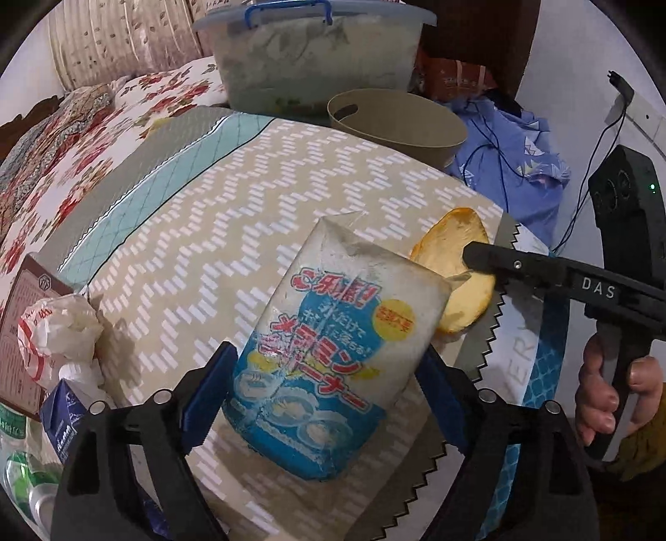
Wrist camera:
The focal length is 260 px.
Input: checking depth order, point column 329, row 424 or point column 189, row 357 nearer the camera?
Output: point column 329, row 424
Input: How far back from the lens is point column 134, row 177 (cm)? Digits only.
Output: 24.5
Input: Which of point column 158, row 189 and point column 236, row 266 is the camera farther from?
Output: point column 158, row 189
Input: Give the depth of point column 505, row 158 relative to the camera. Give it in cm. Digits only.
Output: 49.5
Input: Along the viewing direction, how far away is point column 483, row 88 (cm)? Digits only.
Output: 68.8
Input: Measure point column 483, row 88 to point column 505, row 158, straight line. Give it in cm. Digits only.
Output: 55.7
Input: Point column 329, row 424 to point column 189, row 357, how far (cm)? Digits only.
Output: 9.7
